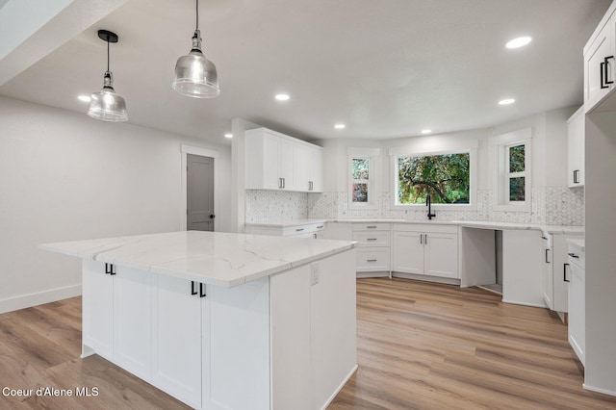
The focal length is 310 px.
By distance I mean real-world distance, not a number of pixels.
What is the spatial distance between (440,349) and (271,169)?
9.43 feet

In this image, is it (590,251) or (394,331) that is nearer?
(590,251)

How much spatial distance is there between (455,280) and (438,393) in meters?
2.86

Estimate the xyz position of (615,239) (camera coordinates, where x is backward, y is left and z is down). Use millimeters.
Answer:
(-1820, -1802, 200)

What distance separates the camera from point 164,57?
8.00 ft

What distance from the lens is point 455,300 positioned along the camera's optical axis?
3.74m

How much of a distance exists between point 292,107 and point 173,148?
2502mm

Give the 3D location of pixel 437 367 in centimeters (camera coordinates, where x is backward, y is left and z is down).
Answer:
(-220, -92, 115)

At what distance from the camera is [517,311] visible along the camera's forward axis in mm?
3355

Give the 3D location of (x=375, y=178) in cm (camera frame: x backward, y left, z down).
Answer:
(-552, -121, -47)

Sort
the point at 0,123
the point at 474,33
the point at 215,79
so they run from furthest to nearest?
the point at 0,123 → the point at 474,33 → the point at 215,79

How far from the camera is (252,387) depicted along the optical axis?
1.46 meters

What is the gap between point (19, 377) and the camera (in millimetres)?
2092

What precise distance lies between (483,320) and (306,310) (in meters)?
2.35

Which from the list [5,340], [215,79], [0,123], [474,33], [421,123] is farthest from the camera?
[421,123]

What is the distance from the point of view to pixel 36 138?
11.8ft

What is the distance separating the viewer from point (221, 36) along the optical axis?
6.98 ft

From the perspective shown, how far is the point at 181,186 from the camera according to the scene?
527 centimetres

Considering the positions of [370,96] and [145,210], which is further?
[145,210]

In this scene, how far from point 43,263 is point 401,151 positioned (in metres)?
5.28

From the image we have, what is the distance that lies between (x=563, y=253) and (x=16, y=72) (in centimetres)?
485

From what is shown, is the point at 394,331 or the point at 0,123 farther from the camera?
the point at 0,123

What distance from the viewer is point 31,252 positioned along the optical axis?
3.58m
